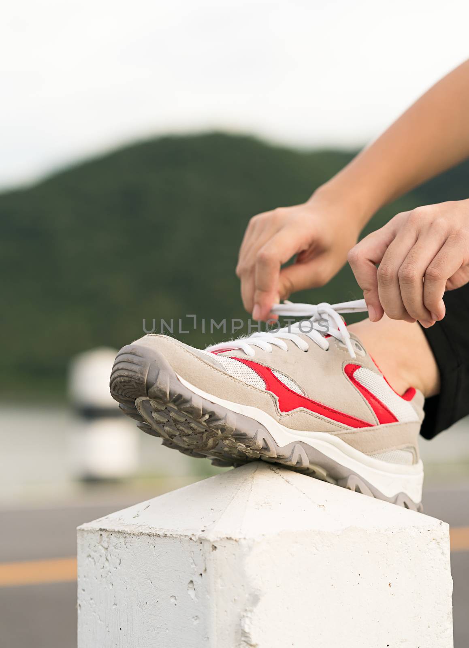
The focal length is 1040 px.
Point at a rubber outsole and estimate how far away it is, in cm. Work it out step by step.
Pixel: (216, 424)
Endpoints: (112, 378), (420, 510)
Apparent size = sqrt((420 - 112)**2 + (510 - 378)**2) = 335 px
True size ~ 25.7 cm
Depth = focal length * true size / apparent size = 1040 * 25.7 / 335 = 79.8 cm
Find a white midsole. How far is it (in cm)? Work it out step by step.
Pixel: (335, 451)
Endpoints: (178, 377), (420, 490)
Apparent size = sqrt((420 - 178)**2 + (490 - 377)**2) = 267 px
True size ~ 22.7 cm
Depth = focal length * true size / apparent size = 1040 * 22.7 / 267 = 88.4 cm
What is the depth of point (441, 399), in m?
0.935
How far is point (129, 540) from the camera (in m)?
0.796
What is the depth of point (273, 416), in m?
0.835
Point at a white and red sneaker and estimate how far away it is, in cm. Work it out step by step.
Pixel: (281, 403)
Endpoints: (115, 367), (416, 432)
Apparent size = sqrt((416 - 115)**2 + (432 - 367)**2) = 308 px
True size ~ 25.4 cm
Depth = focal length * true size / apparent size = 1040 * 25.4 / 308 = 85.8 cm
